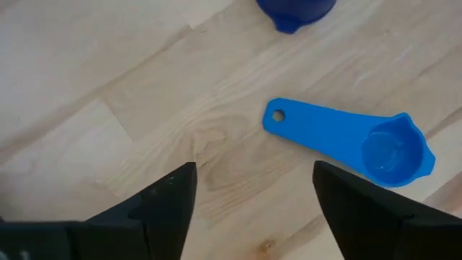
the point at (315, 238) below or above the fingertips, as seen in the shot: below
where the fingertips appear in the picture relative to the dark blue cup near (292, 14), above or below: below
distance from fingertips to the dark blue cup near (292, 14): 5.8 inches
